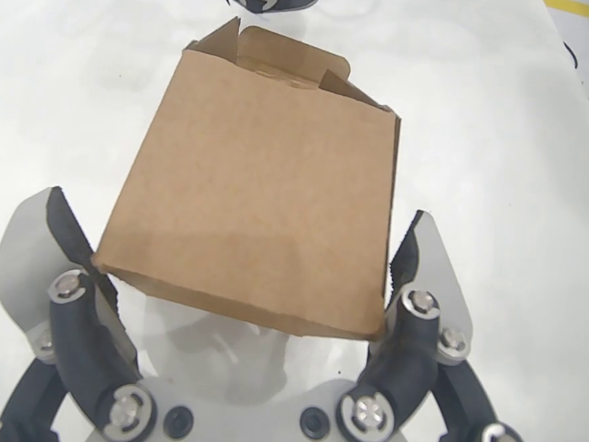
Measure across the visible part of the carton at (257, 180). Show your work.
Physical span ≈ 8.3 cm
Endpoints: (145, 138), (389, 230)
Apparent span = √((389 - 145)² + (230 - 138)²) = 261 px
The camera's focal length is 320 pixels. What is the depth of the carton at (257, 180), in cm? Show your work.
Distance = focal length · physical span / apparent span = 320 · 8.3 / 261 = 10.2 cm
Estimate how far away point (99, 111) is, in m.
0.19
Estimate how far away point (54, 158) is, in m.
0.17
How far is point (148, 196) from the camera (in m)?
0.09
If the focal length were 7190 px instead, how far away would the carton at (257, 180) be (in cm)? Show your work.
Distance = focal length · physical span / apparent span = 7190 · 8.3 / 261 = 228.6 cm
